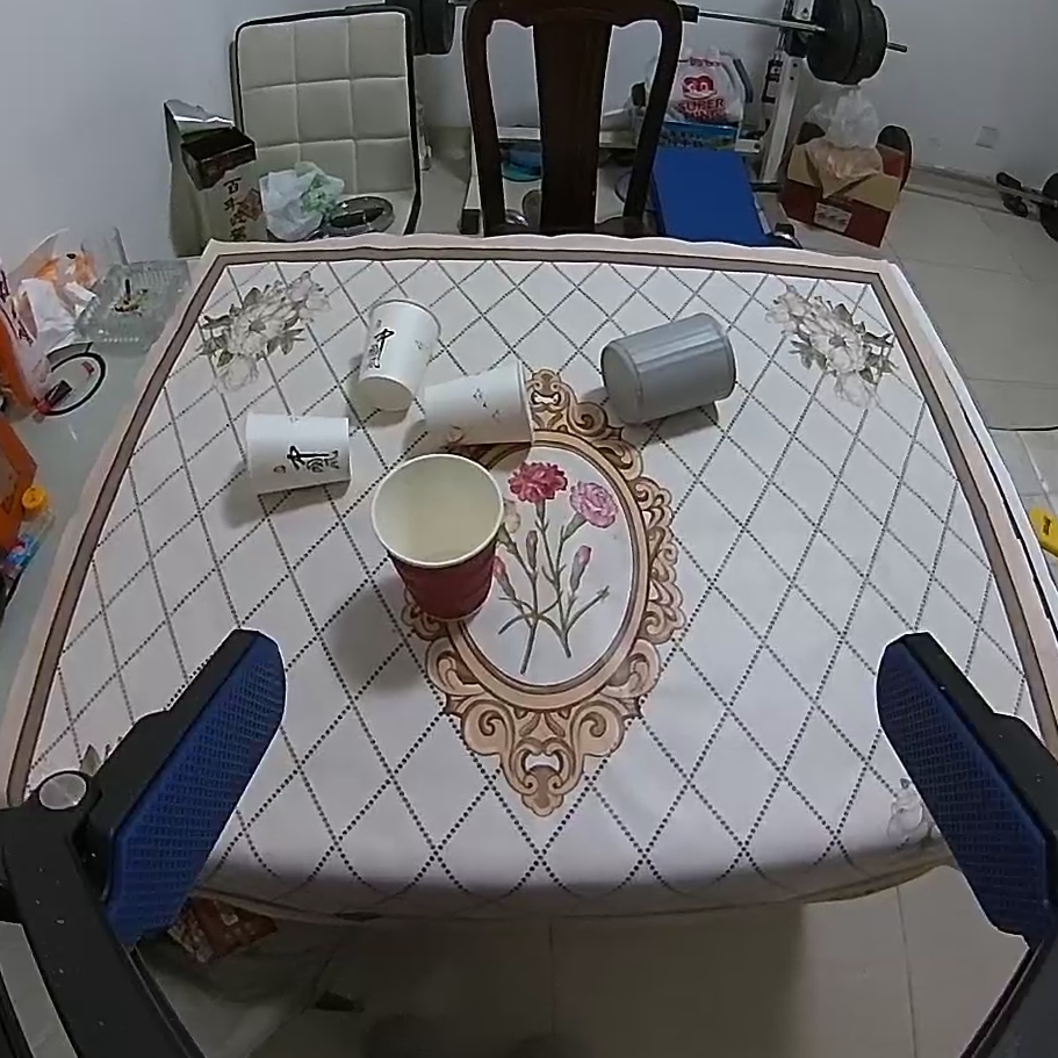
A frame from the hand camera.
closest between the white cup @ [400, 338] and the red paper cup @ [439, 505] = the red paper cup
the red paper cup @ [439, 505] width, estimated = 8cm
